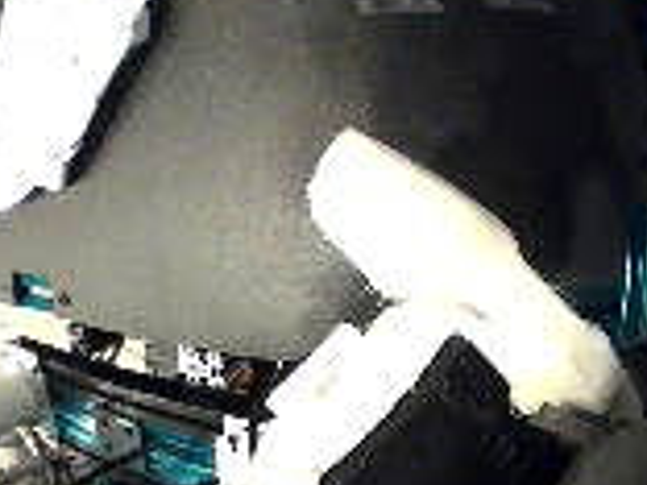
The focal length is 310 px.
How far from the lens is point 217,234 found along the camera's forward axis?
192 millimetres

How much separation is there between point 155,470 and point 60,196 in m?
0.368

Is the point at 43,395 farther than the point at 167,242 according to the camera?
Yes

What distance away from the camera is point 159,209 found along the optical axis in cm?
19.8

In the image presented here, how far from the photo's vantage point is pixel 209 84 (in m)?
0.185

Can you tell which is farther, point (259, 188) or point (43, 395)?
point (43, 395)

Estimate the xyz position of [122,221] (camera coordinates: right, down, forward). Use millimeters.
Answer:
(-150, -15, 203)

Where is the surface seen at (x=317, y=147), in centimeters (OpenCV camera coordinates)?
(-0.2, -5.4, 17.9)

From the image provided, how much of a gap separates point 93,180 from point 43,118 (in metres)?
0.068

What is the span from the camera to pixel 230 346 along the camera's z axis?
0.198m

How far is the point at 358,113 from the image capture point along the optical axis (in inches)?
6.88

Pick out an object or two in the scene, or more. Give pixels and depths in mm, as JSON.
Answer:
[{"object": "crumpled white cloth", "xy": [55, 51], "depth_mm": 158}, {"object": "dark table mat", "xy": [338, 93], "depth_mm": 175}]

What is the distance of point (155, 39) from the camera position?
187 millimetres

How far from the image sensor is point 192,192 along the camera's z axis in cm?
19.3

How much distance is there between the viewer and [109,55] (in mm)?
161

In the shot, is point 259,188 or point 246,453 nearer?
point 259,188

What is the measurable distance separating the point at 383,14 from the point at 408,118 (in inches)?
2.62
